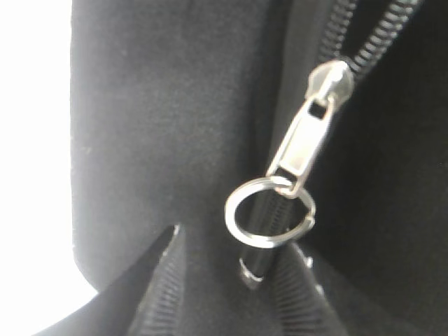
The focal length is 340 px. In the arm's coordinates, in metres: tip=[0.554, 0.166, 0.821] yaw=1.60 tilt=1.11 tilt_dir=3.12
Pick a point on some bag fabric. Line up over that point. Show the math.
Bag fabric: at (162, 126)
Going straight down, the gripper lands at: (232, 251)
Offset right in the picture ≈ -0.027 m
Offset up in the picture ≈ 0.028 m
Picture right, in the arm's axes = (cos(yaw), sin(yaw)) = (cos(1.60), sin(1.60)) = (-0.029, 1.000)
Picture up, in the arm's axes = (-sin(yaw), cos(yaw)) = (-1.000, -0.029)
Move = offset right × picture right + offset up × picture up = -0.027 × (-0.029, 1.000) + 0.028 × (-1.000, -0.029) = (-0.027, -0.028) m
New position = tip + move = (0.554, 0.166) + (-0.027, -0.028) = (0.527, 0.138) m
Length of the move = √((-0.027)² + (-0.028)²) = 0.039 m
Already lined up (within 0.02 m)? 0.039 ≥ 0.02, so no
